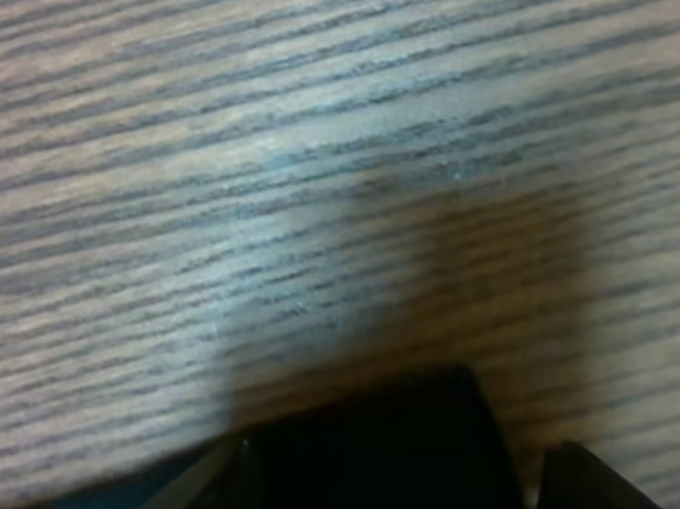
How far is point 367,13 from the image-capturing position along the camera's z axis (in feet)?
0.330

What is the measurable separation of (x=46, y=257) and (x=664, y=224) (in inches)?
4.21

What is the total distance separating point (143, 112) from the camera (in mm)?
106

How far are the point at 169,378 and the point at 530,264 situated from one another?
0.066 meters

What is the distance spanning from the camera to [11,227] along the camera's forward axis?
4.34 inches

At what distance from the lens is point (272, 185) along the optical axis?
104mm

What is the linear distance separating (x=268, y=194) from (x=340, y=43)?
1.13 inches

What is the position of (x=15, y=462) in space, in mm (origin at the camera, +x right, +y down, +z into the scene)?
(-57, 37, 112)

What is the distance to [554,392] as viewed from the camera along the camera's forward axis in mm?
98

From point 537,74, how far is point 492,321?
4.3 cm

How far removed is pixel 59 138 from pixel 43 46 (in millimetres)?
16

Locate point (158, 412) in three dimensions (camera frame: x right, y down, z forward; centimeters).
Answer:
(-3.1, 2.8, 10.8)

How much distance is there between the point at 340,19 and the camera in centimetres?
10.1

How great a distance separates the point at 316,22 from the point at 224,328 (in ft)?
0.180

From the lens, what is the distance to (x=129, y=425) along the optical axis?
0.356 ft

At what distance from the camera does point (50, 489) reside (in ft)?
0.364

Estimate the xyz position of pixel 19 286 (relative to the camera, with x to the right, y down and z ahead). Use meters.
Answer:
(-0.056, 0.006, 0.110)

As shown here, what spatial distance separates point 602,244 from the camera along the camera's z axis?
97 mm
